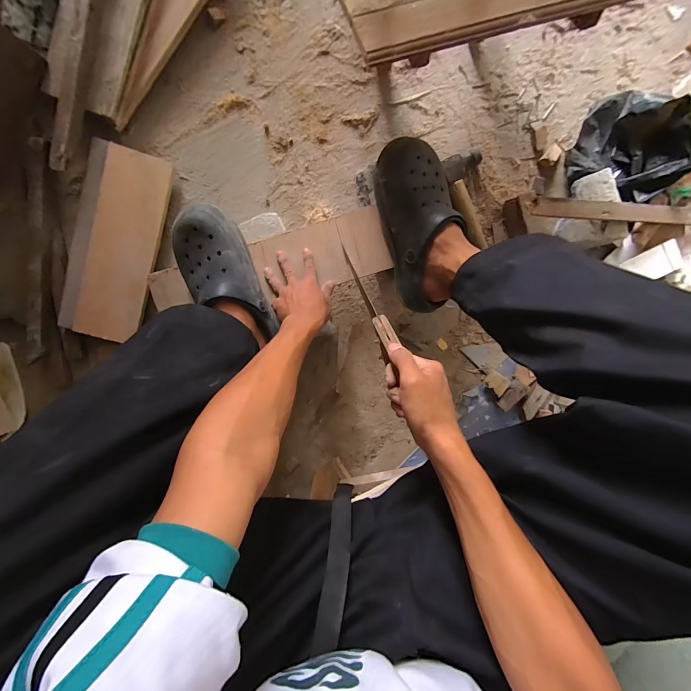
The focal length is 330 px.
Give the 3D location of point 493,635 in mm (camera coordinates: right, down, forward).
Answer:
(132, 259, 293)

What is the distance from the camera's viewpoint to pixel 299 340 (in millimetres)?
411

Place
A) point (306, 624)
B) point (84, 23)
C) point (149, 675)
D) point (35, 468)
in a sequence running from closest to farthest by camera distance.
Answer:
1. point (149, 675)
2. point (35, 468)
3. point (306, 624)
4. point (84, 23)

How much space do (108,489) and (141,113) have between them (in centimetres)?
71.1

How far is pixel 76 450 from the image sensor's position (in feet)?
0.80

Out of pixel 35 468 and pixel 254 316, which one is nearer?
pixel 35 468

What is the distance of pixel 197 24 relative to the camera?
59.1 cm

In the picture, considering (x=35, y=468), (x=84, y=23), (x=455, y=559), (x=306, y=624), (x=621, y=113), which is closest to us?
(x=35, y=468)

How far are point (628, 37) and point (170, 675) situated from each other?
1.06m

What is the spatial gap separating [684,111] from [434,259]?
0.49 m

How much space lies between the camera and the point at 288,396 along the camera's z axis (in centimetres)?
35.1

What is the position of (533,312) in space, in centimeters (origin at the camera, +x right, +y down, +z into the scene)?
(20.6, -3.6, 36.5)

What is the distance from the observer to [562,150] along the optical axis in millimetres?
643

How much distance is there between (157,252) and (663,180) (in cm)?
94.0

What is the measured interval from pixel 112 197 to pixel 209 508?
603mm

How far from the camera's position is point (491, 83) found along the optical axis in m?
0.63

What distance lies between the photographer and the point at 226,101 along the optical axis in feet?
2.02

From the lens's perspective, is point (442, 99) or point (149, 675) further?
point (442, 99)

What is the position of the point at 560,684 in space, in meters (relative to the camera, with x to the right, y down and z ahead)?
(0.167, 0.263, 0.256)

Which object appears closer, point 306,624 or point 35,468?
point 35,468

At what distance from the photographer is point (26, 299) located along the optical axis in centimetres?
61.7

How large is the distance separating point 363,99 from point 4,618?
2.599 ft

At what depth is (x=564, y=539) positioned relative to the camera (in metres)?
0.30
